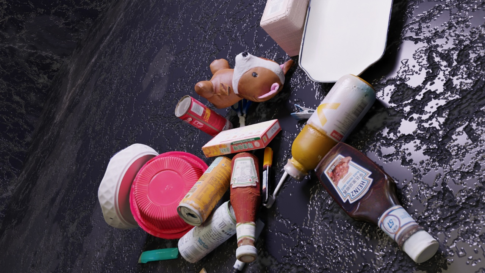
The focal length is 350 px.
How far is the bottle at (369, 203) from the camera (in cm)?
48.0
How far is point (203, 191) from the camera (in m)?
0.654
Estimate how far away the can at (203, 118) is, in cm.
78.7
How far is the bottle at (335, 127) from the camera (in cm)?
57.0
